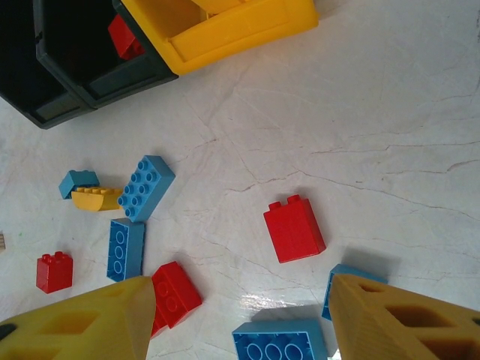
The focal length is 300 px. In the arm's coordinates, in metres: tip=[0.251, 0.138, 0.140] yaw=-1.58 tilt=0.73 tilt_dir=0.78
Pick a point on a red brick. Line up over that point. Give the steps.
Red brick: at (294, 228)
Spot straight below the gripper: (341, 236)
Error right in the picture ~ -0.028 m
Error up in the picture ~ 0.005 m
Picture right, in the arm's axes = (cos(yaw), sin(yaw)) = (cos(-1.58), sin(-1.58)) = (-0.009, -1.000)
Picture up, in the arm's axes = (-sin(yaw), cos(yaw)) = (1.000, -0.009)
Move = error right * picture right + error up * picture up = -0.028 * (-0.009, -1.000) + 0.005 * (1.000, -0.009) = (0.005, 0.028) m
Goal = tip + move = (0.251, 0.138) + (0.005, 0.028) = (0.256, 0.166) m
Length of the move = sqrt(0.005**2 + 0.028**2) = 0.028 m
Lined up already (within 0.02 m)? 0.028 >= 0.02, so no
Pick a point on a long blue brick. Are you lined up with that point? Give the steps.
Long blue brick: at (148, 187)
Spot straight below the gripper: (341, 236)
Error right in the picture ~ -0.174 m
Error up in the picture ~ 0.035 m
Picture right, in the arm's axes = (cos(yaw), sin(yaw)) = (cos(-1.58), sin(-1.58)) = (-0.009, -1.000)
Picture up, in the arm's axes = (-sin(yaw), cos(yaw)) = (1.000, -0.009)
Move = error right * picture right + error up * picture up = -0.174 * (-0.009, -1.000) + 0.035 * (1.000, -0.009) = (0.037, 0.174) m
Goal = tip + move = (0.251, 0.138) + (0.037, 0.174) = (0.288, 0.312) m
Length of the move = sqrt(0.037**2 + 0.174**2) = 0.178 m
Lined up (within 0.02 m)? 0.178 >= 0.02, so no
